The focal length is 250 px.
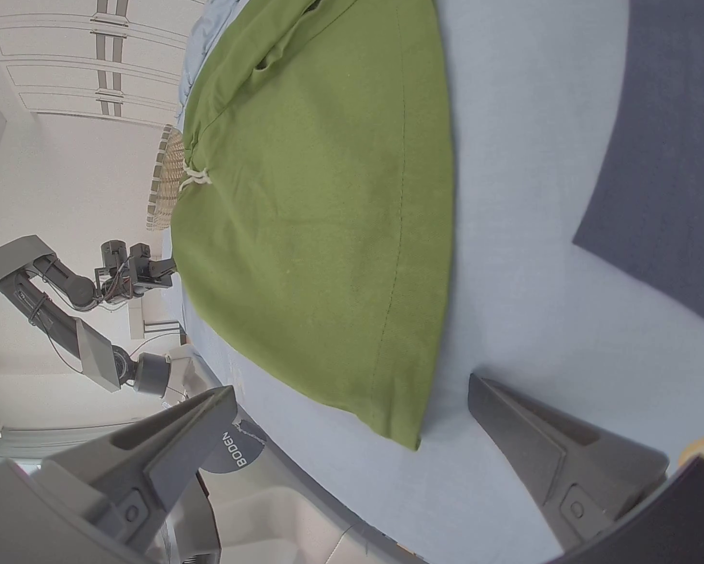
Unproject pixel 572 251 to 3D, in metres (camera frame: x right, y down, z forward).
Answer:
(0.064, -0.008, 0.058)

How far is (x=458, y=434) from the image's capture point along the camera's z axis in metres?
0.084

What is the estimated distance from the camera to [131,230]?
2.381 m

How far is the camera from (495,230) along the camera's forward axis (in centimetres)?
7.5

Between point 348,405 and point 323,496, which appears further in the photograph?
point 323,496

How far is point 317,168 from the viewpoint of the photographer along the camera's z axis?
0.137 metres

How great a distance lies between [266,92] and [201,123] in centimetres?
15.1

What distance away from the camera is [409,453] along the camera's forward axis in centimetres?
10.0

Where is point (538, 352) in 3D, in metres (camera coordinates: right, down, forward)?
(0.058, 0.022, 0.066)

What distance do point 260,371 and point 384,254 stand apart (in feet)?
0.537

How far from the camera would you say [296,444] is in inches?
6.72

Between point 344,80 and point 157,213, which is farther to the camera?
point 157,213

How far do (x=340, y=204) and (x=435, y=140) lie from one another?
5.7cm

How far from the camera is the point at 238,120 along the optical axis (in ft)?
0.706

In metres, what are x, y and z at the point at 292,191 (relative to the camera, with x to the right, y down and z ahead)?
(-0.039, -0.059, 0.157)

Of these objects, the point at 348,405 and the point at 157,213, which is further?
the point at 157,213

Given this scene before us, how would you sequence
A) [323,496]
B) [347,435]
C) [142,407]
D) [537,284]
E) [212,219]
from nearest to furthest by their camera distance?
[537,284] < [347,435] < [323,496] < [212,219] < [142,407]

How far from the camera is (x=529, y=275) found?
2.68 inches

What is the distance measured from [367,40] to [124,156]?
3072 millimetres

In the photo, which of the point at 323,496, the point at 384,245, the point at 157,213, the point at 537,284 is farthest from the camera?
the point at 157,213

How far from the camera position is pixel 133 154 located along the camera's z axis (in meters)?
1.835

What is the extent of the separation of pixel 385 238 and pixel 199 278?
0.721ft

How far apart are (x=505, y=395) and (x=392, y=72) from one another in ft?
0.473
